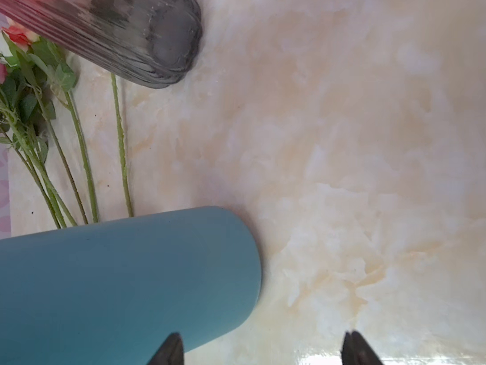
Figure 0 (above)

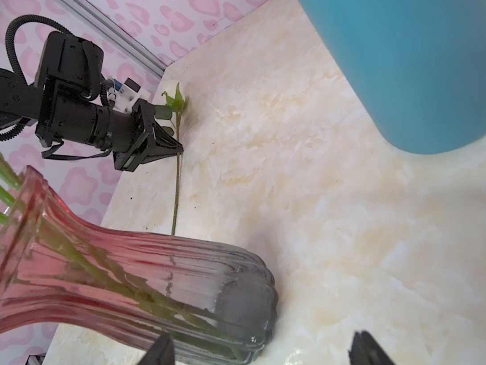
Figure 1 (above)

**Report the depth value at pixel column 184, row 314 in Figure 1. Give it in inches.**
Roughly 9.0 in.

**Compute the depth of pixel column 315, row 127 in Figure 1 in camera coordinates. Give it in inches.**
Roughly 13.2 in.

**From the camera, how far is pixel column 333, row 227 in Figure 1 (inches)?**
Roughly 10.6 in.

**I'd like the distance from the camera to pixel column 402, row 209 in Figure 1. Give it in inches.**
Roughly 9.1 in.

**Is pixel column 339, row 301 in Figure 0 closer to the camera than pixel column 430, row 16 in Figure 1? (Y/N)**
N.

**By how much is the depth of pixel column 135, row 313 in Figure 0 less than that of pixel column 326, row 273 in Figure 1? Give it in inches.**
3.6 in.

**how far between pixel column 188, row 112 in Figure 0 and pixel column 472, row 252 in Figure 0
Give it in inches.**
Roughly 10.0 in.

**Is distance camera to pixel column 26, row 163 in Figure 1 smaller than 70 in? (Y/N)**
Y.

